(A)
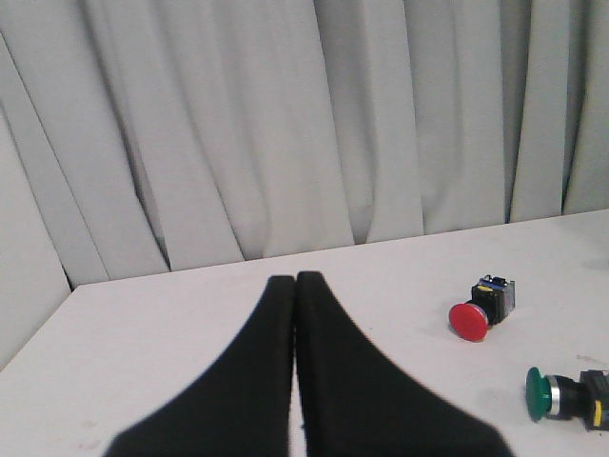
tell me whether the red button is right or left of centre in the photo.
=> right
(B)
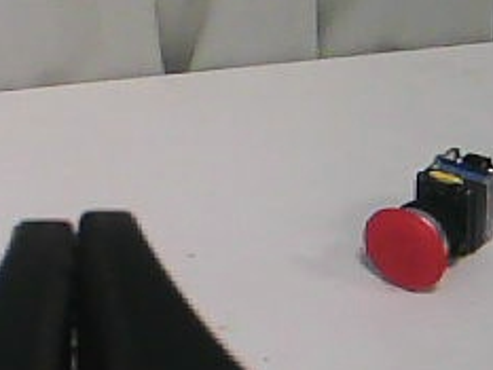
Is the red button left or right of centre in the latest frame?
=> right
